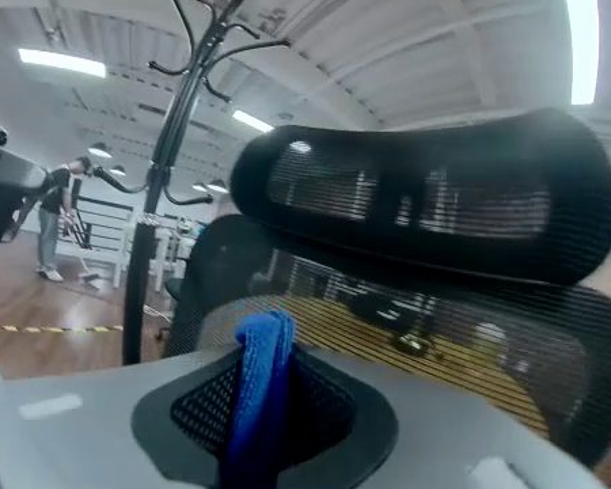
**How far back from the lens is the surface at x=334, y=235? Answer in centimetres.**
21.0 cm

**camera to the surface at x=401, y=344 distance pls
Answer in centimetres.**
15.4 cm

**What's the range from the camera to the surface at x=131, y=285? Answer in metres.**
0.362 m

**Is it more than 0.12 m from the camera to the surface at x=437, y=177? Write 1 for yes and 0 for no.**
1

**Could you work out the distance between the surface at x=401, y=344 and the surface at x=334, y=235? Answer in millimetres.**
116 mm

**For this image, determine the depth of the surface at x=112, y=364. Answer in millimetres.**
870 mm

